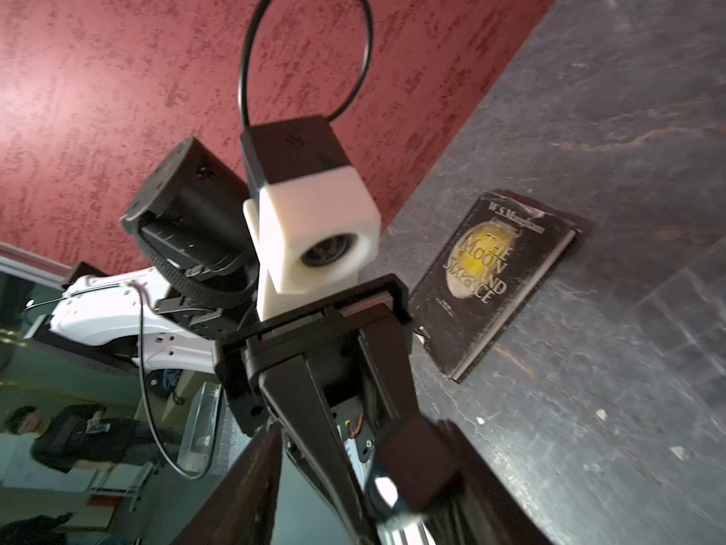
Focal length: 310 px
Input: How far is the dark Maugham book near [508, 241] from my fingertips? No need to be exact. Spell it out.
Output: Thirty-six centimetres
